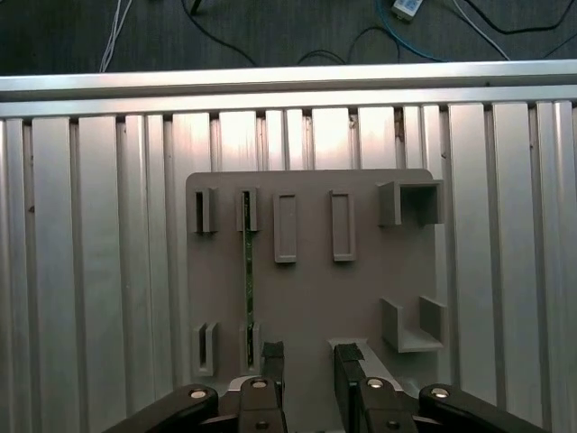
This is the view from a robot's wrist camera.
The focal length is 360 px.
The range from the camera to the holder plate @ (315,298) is 296 mm.
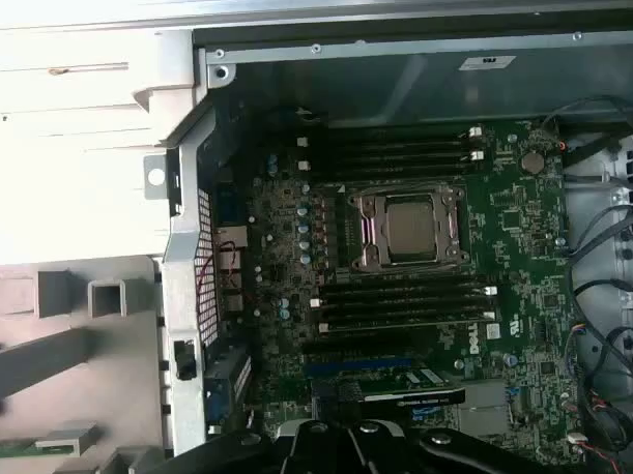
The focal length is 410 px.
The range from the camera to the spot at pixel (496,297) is 350 mm.
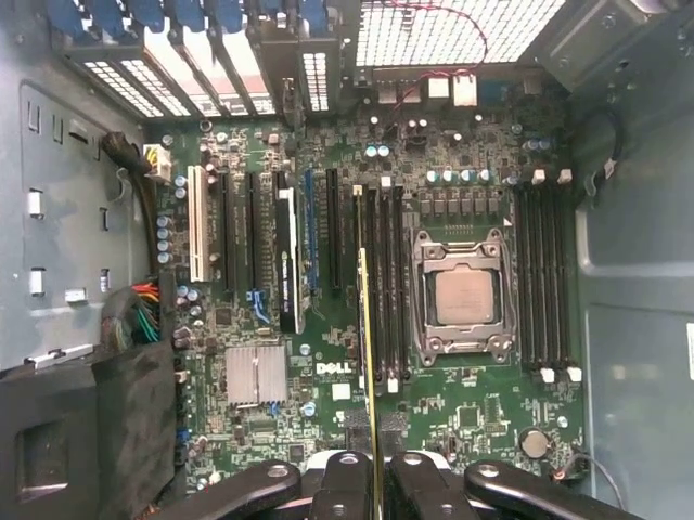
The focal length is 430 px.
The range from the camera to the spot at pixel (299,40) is 224 mm.
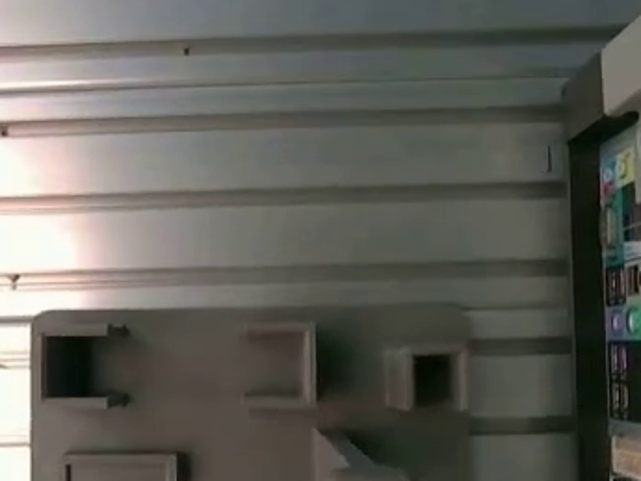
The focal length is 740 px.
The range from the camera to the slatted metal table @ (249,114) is 384 mm.
